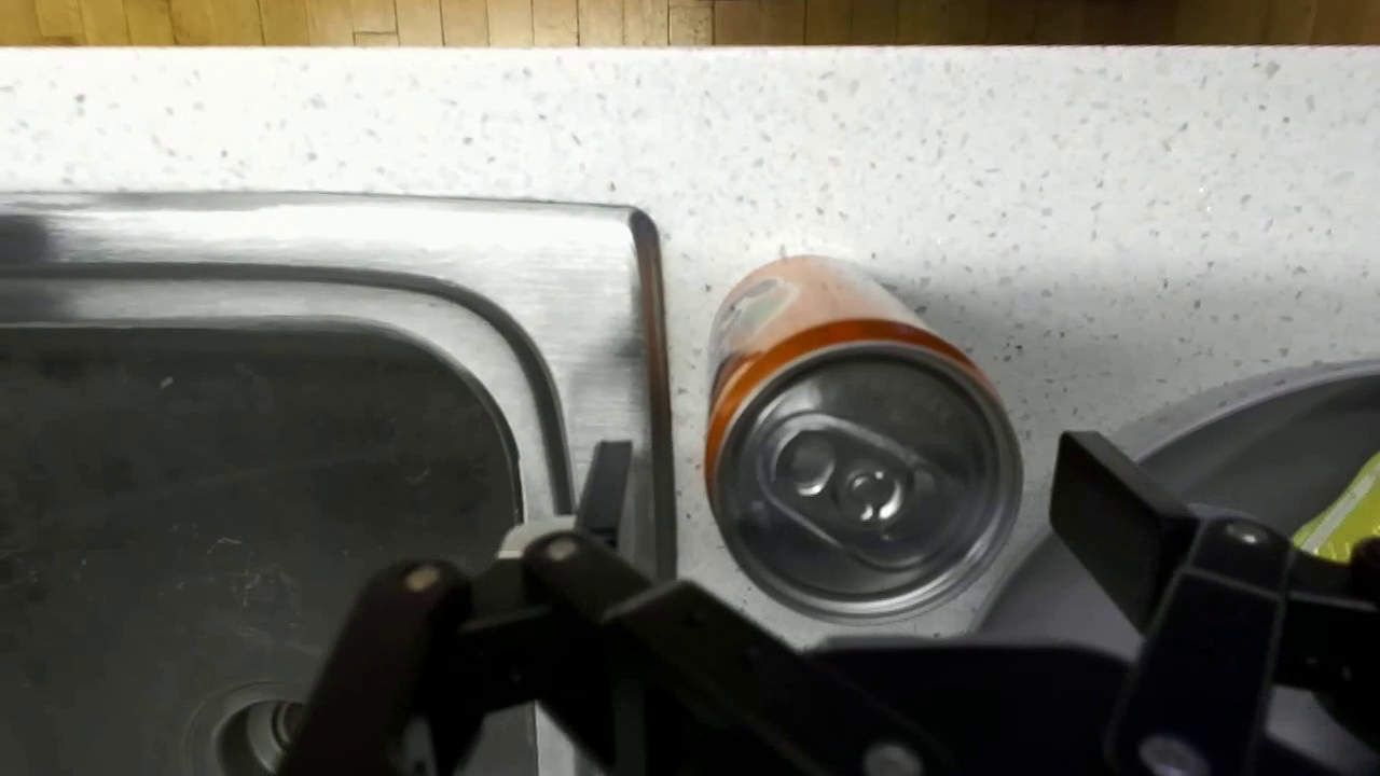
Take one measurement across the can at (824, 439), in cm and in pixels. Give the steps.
Physical size ≈ 5.5 cm
Endpoints: (708, 434), (1018, 448)
Size in the image = √((1018 − 708)² + (448 − 434)²) = 310 px
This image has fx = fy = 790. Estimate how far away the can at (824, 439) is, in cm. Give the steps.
Depth = focal length × physical size ÷ size in the image = 790 × 5.5 ÷ 310 = 14.0 cm
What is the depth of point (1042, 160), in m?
0.221
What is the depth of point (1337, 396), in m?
0.231
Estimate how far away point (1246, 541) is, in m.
0.110
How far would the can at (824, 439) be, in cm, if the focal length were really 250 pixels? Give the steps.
Depth = focal length × physical size ÷ size in the image = 250 × 5.5 ÷ 310 = 4.4 cm
